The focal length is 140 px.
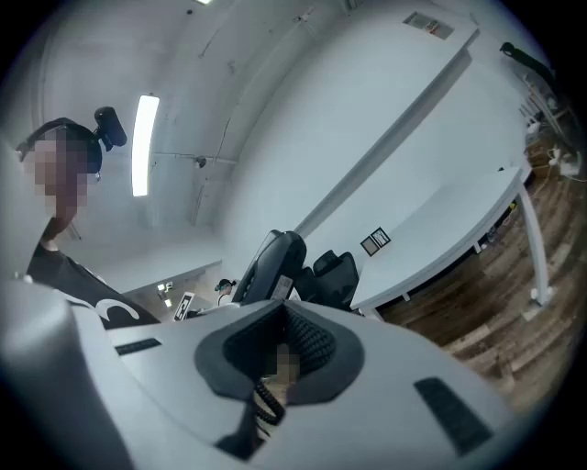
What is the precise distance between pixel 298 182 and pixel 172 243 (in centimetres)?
247.0

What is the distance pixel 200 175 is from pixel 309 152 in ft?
5.691

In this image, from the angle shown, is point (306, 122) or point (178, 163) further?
point (178, 163)

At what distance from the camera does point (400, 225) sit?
1.084 metres

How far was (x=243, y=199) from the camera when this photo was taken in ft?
6.686

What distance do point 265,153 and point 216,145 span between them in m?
0.740

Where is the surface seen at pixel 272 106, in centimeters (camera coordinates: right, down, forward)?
(-24.9, -165.1, 142.4)

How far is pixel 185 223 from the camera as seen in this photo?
7.985ft

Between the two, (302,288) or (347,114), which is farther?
(302,288)

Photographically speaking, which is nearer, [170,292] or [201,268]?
[201,268]

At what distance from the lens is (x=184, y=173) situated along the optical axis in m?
1.709

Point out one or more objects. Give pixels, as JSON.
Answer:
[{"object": "coiled cord", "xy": [268, 403]}]

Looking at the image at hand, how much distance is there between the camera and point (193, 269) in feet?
6.912

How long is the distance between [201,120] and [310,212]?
69.28 inches

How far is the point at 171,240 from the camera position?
6.941 ft

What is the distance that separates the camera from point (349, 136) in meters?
1.081

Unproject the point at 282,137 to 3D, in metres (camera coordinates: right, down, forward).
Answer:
(-0.108, -1.137, 1.457)

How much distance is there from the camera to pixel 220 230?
260.9 centimetres
